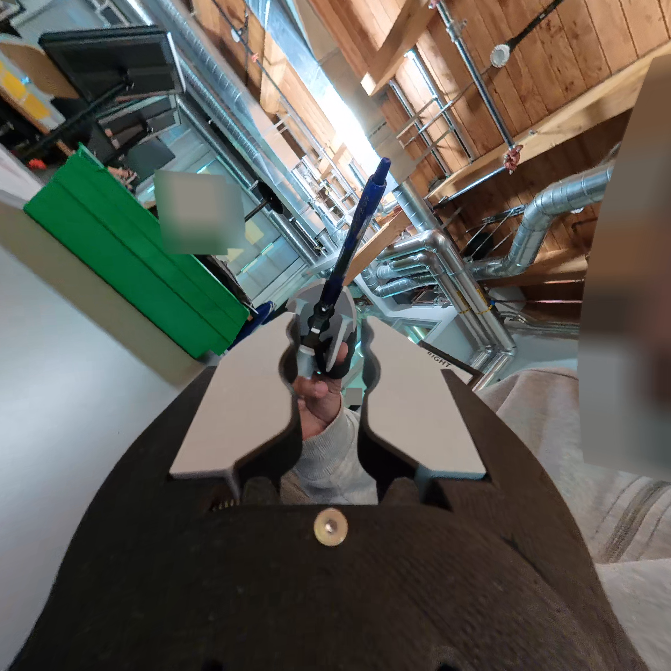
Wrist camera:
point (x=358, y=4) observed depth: 2.55 metres
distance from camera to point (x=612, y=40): 1.67 metres
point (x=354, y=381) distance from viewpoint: 4.19 metres
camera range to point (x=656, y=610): 0.16 metres
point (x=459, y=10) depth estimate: 2.08 metres
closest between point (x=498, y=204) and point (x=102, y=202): point (x=102, y=202)
